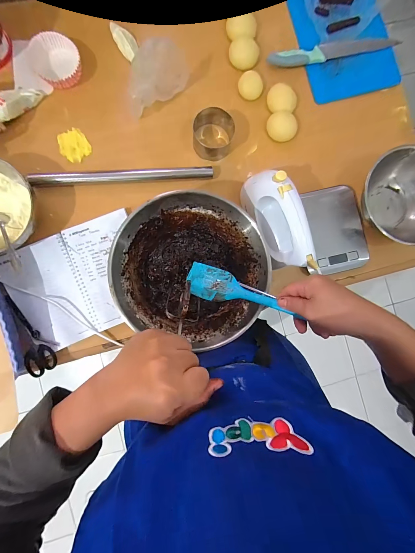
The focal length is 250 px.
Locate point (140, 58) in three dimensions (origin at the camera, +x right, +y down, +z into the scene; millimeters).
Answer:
(-111, -361, 410)

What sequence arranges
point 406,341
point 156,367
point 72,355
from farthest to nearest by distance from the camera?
point 72,355 > point 406,341 > point 156,367

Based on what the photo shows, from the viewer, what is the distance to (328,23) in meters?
0.543

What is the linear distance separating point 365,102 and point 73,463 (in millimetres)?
791

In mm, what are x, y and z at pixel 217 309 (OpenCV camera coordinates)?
(21, 66, 490)

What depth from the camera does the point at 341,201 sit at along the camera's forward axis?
52.8 centimetres

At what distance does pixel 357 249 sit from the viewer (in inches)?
20.31

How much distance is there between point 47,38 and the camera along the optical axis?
0.473 m

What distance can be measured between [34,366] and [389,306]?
1.571 meters

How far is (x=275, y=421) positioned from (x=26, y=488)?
21.8cm

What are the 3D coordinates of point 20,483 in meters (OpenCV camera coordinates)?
(-0.160, 0.177, 0.213)

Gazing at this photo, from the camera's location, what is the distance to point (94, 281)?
0.484m

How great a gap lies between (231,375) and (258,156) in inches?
17.90

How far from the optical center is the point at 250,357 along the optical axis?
14.39 inches

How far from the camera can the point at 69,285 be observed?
48.7 centimetres

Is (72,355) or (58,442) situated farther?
(72,355)

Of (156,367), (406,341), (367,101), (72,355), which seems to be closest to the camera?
(156,367)

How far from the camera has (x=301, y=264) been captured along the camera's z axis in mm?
412

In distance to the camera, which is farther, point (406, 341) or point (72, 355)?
point (72, 355)

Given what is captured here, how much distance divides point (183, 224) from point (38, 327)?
0.341 m

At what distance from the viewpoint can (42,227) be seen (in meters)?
0.489

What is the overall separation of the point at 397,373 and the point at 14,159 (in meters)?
0.706
